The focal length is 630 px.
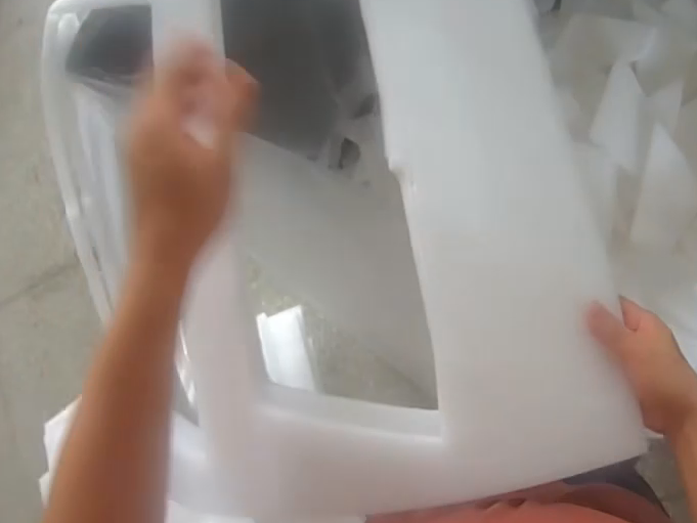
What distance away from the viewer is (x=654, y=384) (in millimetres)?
425

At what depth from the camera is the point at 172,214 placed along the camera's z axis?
0.34 m

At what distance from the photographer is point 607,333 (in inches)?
17.28

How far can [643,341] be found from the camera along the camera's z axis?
0.44m

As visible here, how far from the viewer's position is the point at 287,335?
135.2 centimetres

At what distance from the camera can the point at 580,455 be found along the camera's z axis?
0.42 m

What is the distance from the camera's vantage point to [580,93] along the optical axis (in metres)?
0.86

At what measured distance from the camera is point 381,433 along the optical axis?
0.43m
